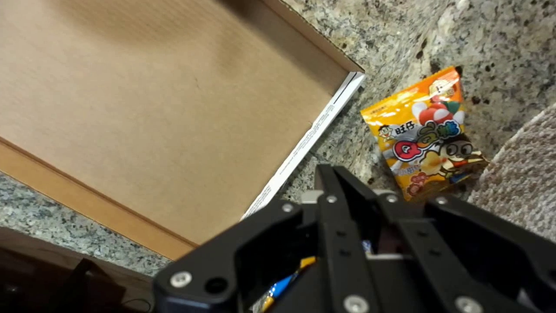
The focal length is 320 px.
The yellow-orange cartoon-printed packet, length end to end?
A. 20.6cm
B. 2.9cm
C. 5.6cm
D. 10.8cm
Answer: D. 10.8cm
